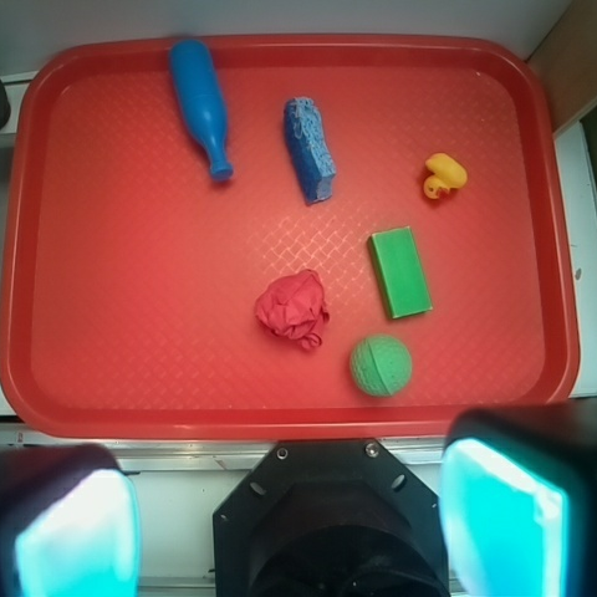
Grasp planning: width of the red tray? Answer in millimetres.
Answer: approximately 409 millimeters
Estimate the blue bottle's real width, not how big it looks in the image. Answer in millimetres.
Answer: approximately 31 millimeters
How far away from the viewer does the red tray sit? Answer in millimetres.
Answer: approximately 290 millimeters
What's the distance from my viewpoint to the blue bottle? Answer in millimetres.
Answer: approximately 287 millimeters
